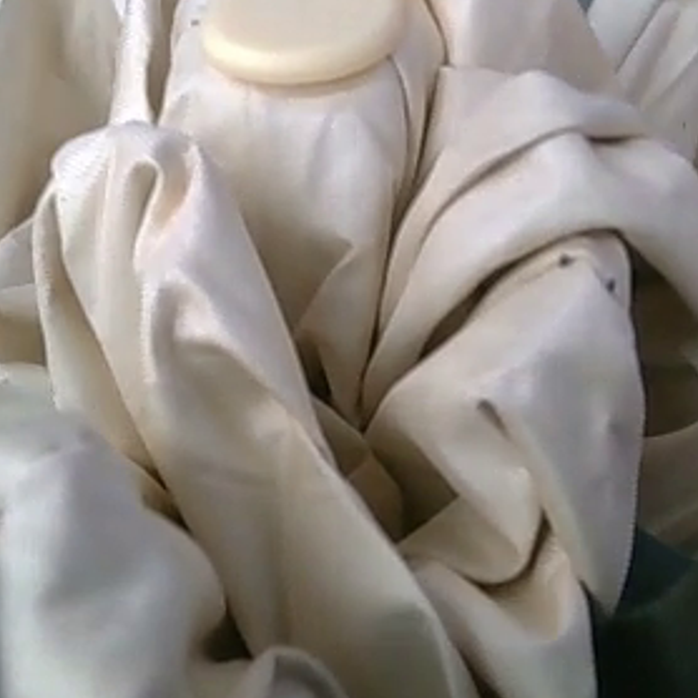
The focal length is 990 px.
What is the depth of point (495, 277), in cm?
8.8
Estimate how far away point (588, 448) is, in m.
0.078
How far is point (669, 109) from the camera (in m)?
0.122
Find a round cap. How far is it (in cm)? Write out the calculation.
Pixel: (307, 3)
Edges: (207, 6), (408, 6)
Apparent size = 408 - 207 = 201 px
Physical size ≈ 2.0 cm
Distance = focal length * physical size / apparent size = 990 * 2.0 / 201 = 9.9 cm
